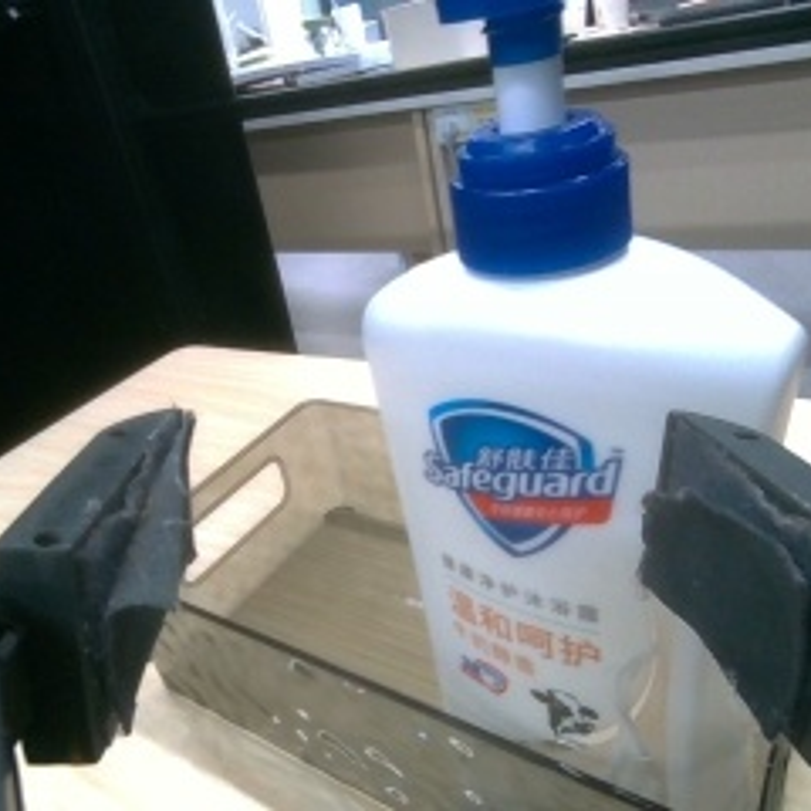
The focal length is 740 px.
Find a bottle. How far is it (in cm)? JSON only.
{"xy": [566, 329], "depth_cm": 14.1}
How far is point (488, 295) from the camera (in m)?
0.150
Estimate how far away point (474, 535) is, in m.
0.180
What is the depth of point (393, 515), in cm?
43.1
